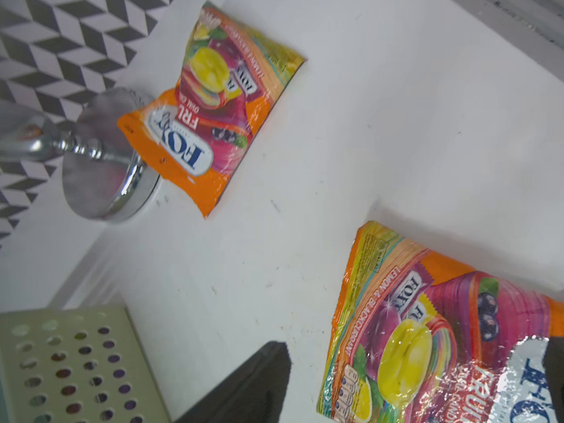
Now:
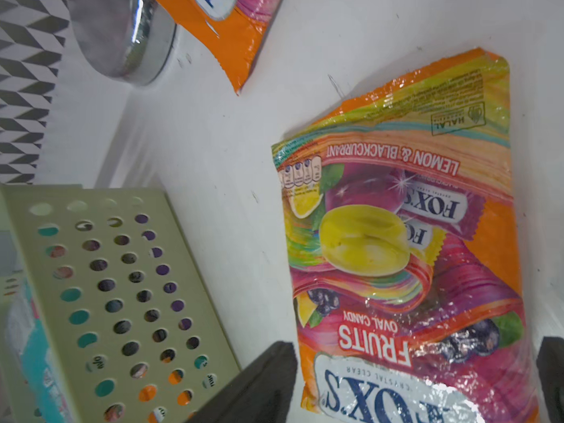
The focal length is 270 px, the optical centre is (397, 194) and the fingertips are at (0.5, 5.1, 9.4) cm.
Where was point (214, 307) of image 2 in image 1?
[164, 404]
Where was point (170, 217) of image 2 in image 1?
[128, 326]
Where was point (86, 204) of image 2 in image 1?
[57, 322]
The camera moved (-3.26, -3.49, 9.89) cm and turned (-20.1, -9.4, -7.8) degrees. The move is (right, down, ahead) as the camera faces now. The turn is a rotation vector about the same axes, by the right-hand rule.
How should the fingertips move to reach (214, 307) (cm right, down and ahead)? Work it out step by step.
Same point in image 1: (164, 404)
Lens distortion: small, but non-square pixels can throw off triangulation
Depth by eye ≈ 22.2 cm
Right of the camera ≈ -15.2 cm
Down from the camera ≈ 8.8 cm
From the fingertips = (right, down, depth) − fingertips = (-15.2, 8.8, 22.2) − (0.5, 5.1, 9.4) = (-15.7, 3.7, 12.8) cm
Is that point where the fingertips would close? no
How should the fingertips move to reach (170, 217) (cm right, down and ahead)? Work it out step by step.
Same point in image 1: (128, 326)
Lens distortion: small
Without the rotation = (128, 326) rotated by (20.1, 9.4, 7.8) degrees = (213, 186)
Disparity in x = 213 − 170 = 43 px
Pixels from centre = 213 − 397 = -184 px
Depth = (focal length × move right − pixels from centre × move ahead) / disparity = (270 × (-3.26) − (-184) × 9.89) / 43 = (-880.2 − (-1819.76)) / 43 = 939.56 / 43 = 21.9 cm
Right of the camera ≈ -18.7 cm
Down from the camera ≈ 1.8 cm
From the fingertips = (right, down, depth) − fingertips = (-18.7, 1.8, 21.9) − (0.5, 5.1, 9.4) = (-19.2, -3.3, 12.5) cm
Is that point where the fingertips would close? no
